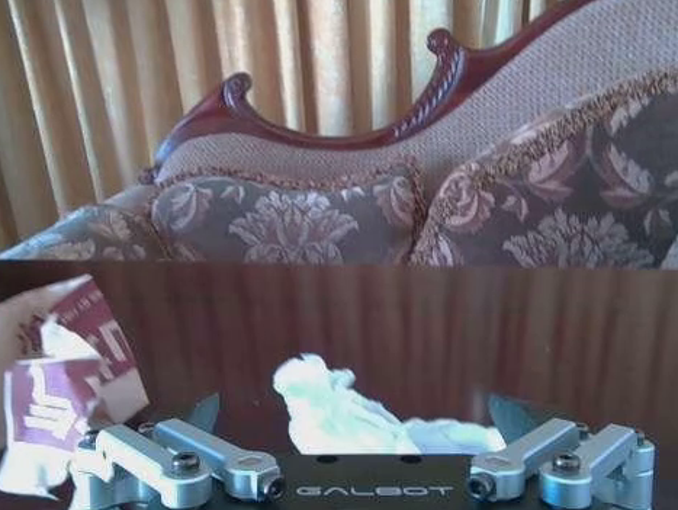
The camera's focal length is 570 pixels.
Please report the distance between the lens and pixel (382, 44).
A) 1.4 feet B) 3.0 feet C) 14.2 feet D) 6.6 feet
D

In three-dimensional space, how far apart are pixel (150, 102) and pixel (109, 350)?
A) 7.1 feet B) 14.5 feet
A

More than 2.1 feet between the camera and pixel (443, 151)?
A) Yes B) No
A

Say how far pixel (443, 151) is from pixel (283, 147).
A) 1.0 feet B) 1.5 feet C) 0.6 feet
B

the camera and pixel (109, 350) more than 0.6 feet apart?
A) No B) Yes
B

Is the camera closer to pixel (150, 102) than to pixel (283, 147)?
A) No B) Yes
A

